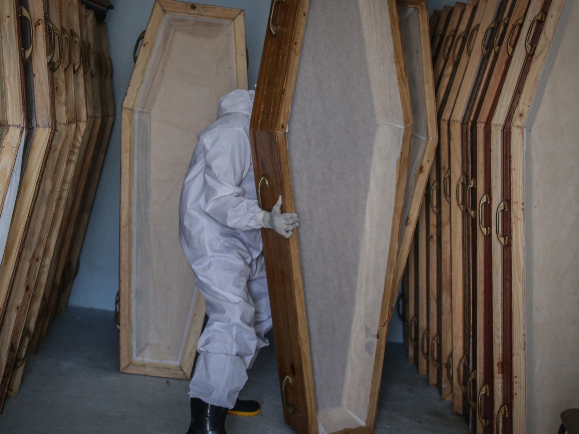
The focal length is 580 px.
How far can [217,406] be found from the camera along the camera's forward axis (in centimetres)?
187

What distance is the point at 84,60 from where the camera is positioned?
2410mm

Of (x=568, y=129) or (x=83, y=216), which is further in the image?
(x=83, y=216)

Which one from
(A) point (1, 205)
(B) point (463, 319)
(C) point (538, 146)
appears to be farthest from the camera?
(B) point (463, 319)

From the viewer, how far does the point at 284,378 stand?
196cm

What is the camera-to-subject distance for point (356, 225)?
2009 millimetres

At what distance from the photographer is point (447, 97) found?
95.9 inches

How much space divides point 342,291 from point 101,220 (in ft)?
5.38

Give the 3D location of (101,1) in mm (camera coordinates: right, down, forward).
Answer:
(-928, -1060, 2813)

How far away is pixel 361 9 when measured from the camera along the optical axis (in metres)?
2.00

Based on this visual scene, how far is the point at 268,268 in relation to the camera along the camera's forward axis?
1.91 m

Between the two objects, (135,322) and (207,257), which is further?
(135,322)

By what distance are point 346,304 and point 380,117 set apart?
0.66 metres

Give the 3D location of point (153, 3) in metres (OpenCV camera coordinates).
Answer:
(-0.69, -1.08, 2.90)

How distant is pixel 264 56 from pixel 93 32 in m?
1.20

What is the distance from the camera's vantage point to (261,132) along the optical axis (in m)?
1.77

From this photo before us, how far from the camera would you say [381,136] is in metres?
2.04

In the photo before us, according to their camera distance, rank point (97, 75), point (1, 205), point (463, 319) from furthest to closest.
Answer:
point (97, 75)
point (463, 319)
point (1, 205)

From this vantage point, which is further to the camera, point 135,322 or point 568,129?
point 135,322

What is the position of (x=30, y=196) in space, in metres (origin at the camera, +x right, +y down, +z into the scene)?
(-0.74, -0.06, 1.63)

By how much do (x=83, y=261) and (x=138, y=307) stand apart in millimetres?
833

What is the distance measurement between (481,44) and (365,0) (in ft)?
1.60

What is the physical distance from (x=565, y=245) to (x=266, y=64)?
1.11m
